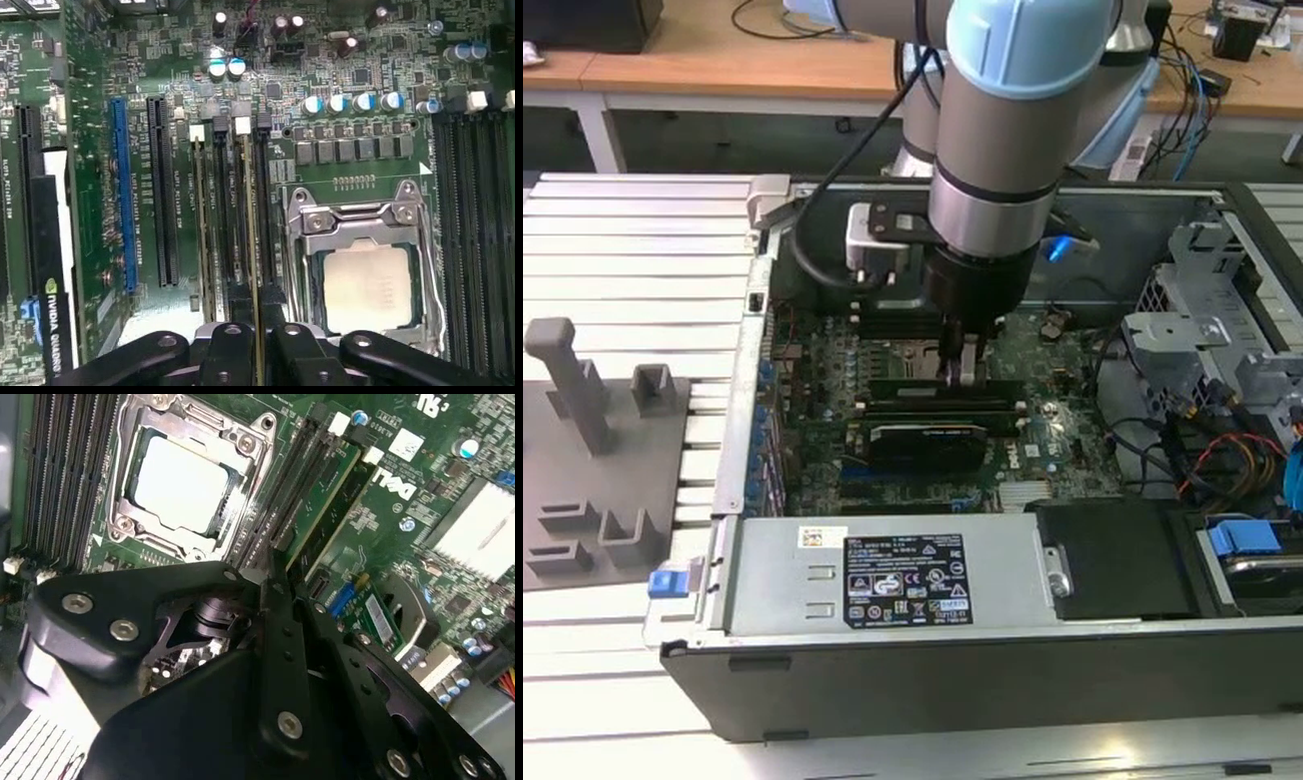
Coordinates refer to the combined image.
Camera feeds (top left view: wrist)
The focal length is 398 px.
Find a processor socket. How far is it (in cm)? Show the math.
Pixel: (367, 276)
Opposite edges: (288, 276), (434, 266)
Size in the image = √((434 - 288)² + (276 - 266)²) = 146 px
Actual size ≈ 7.4 cm
Depth = focal length · actual size / size in the image = 398 · 7.4 / 146 = 20.2 cm
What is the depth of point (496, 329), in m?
0.201
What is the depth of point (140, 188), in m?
0.193
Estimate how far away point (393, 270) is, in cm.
19.4
